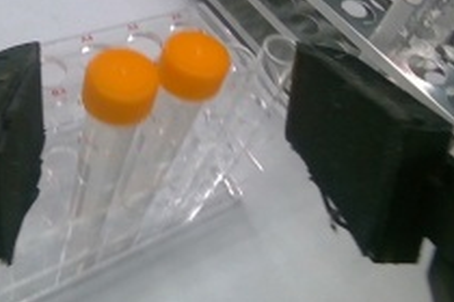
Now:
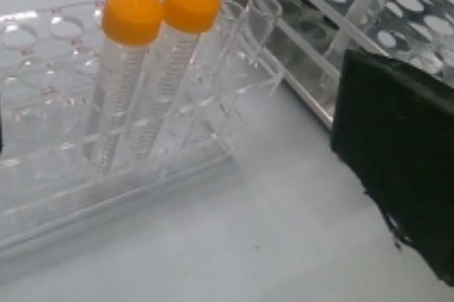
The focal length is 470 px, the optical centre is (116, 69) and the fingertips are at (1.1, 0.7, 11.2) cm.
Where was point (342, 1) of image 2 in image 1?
[364, 16]
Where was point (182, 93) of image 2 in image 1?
[187, 143]
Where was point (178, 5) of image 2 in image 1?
[177, 68]
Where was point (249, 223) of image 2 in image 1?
[262, 283]
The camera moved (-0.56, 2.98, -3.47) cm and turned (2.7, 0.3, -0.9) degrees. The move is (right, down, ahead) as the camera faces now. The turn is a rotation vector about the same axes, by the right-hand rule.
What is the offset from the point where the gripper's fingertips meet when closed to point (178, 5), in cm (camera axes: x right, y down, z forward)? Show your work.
Same point in image 1: (177, 68)
Lens distortion: small
Without the rotation = (177, 68) rotated by (-2.7, -0.3, 0.9) degrees = (174, 91)
Shift in y = 91 − 5 = 86 px
Pixels from centre = 91 − 69 = 22 px
Depth = (focal length × move down − pixels from centre × move ahead) / shift = (470 × 2.98 − 22 × (-3.47)) / 86 = (1400.6 − (-76.34)) / 86 = 1476.94 / 86 = 17.2 cm
Right of the camera = (x − centre x) × depth / focal length = (178 − 116) × 17.2 / 470 = 2.3 cm
Down from the camera = (y − centre y) × depth / focal length = (5 − 69) × 17.2 / 470 = -2.3 cm
From the fingertips = (right, down, depth) − fingertips = (2.3, -2.3, 17.2) − (1.1, 0.7, 11.2) = (1.2, -3.0, 6.0) cm
Between the fingers? no
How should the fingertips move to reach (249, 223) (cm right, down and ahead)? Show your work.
Same point in image 1: (262, 283)
Lens distortion: small
Without the rotation = (262, 283) rotated by (-2.7, -0.3, 0.9) degrees = (259, 312)
Shift in y = 312 − 223 = 89 px
Pixels from centre = 312 − 69 = 243 px
Depth = (focal length × move down − pixels from centre × move ahead) / shift = (470 × 2.98 − 243 × (-3.47)) / 89 = (1400.6 − (-843.21)) / 89 = 2243.81 / 89 = 25.2 cm
Right of the camera = (x − centre x) × depth / focal length = (249 − 116) × 25.2 / 470 = 7.1 cm
Down from the camera = (y − centre y) × depth / focal length = (223 − 69) × 25.2 / 470 = 8.3 cm
From the fingertips = (right, down, depth) − fingertips = (7.1, 8.3, 25.2) − (1.1, 0.7, 11.2) = (6.0, 7.6, 14.0) cm
Between the fingers? no
